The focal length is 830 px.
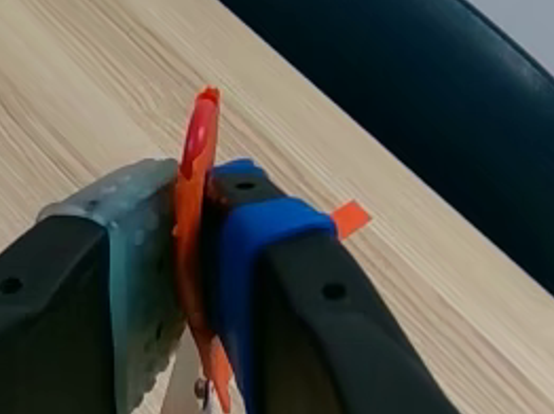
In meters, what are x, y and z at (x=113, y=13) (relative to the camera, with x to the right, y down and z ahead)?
(-0.125, -0.147, 0.623)

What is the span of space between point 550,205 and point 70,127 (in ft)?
1.110

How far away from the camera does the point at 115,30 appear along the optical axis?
61.2 cm

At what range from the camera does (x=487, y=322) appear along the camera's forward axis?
21.30 inches

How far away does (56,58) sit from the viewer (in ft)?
1.890

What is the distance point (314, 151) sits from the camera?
0.594 m

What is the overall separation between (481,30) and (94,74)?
0.957 ft

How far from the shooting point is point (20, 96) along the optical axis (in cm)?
54.5

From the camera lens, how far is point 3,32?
0.578 m

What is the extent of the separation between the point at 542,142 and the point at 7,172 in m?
0.371

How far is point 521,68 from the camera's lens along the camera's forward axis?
24.27 inches

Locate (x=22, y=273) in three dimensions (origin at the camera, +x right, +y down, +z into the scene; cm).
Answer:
(-2.8, 0.7, 9.2)

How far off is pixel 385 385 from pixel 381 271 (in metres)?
0.473

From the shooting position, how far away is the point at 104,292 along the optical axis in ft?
0.338

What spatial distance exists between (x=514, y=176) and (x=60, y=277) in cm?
55.2

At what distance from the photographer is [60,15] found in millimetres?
605

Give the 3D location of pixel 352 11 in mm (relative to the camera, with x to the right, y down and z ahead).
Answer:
(60, -156, 656)
